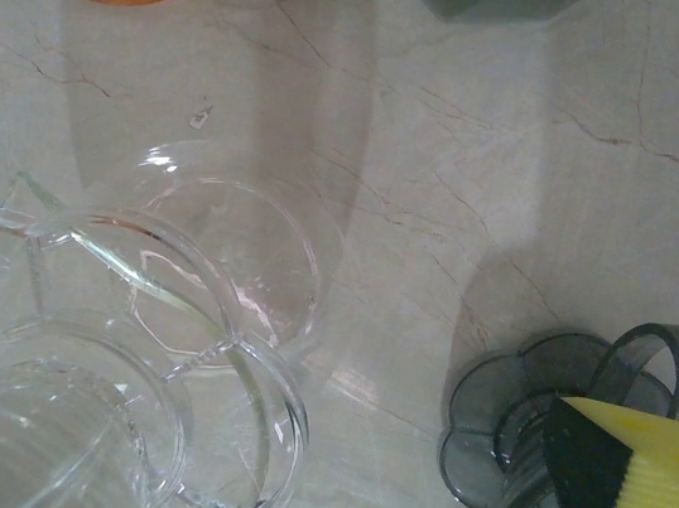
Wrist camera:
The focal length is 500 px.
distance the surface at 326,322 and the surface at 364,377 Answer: 3.0 centimeters
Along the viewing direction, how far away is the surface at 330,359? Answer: 21.7 centimeters
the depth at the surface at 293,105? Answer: 19.0 centimeters
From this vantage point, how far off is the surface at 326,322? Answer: 21.3 centimeters
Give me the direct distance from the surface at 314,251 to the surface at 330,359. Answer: 4.9 centimeters
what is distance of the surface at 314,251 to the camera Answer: 20.5 centimeters
